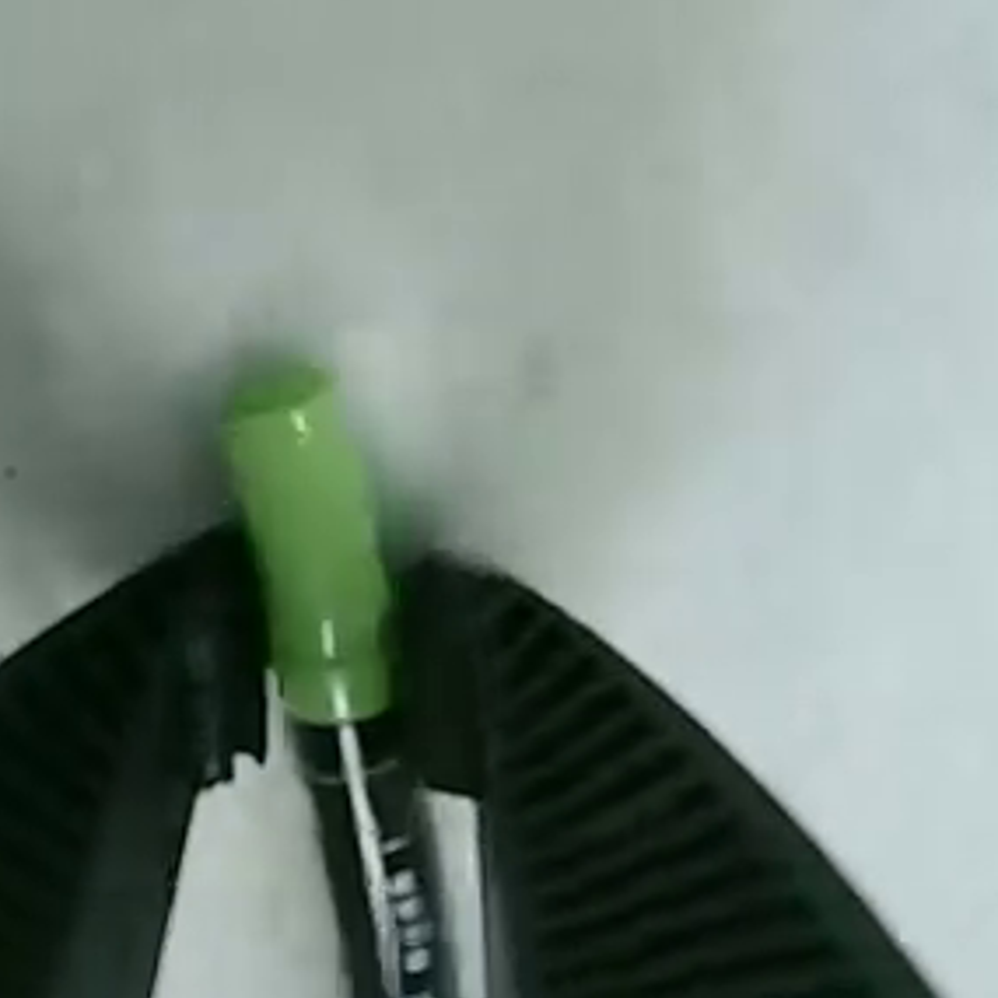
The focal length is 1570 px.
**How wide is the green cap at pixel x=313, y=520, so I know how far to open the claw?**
1.0 centimetres

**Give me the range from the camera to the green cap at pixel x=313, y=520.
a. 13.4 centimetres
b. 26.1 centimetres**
a. 13.4 centimetres

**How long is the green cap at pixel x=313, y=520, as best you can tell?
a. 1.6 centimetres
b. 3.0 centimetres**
b. 3.0 centimetres

